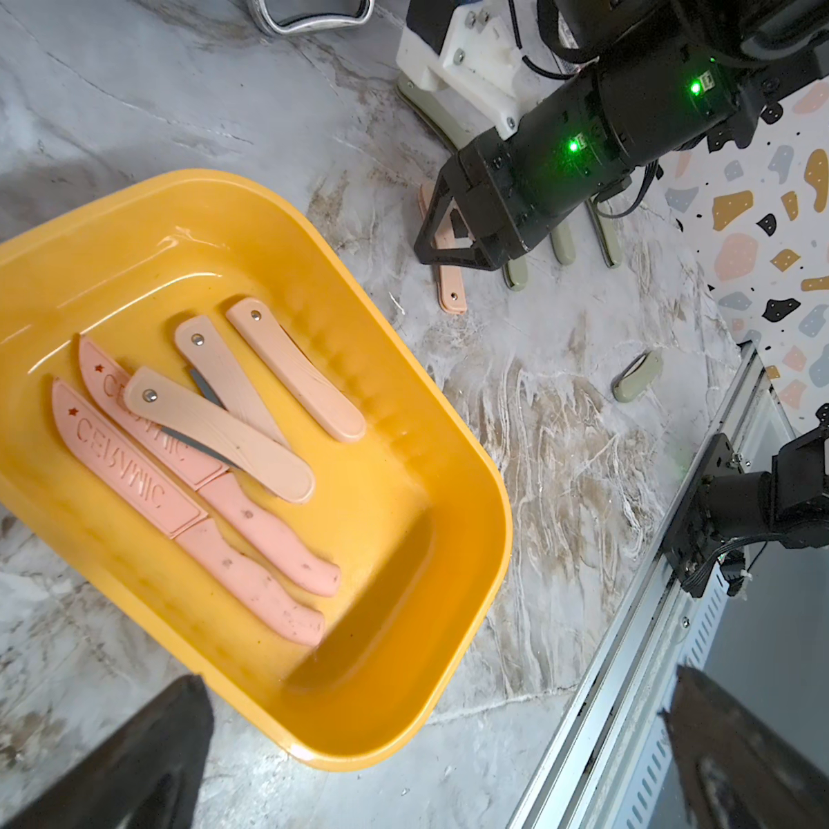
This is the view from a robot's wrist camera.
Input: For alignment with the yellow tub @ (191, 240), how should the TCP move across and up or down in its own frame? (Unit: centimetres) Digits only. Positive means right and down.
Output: -12.3, -6.3
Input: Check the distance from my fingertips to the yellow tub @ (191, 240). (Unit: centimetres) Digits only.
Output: 23.1
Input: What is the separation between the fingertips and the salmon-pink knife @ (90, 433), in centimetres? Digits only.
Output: 20.2
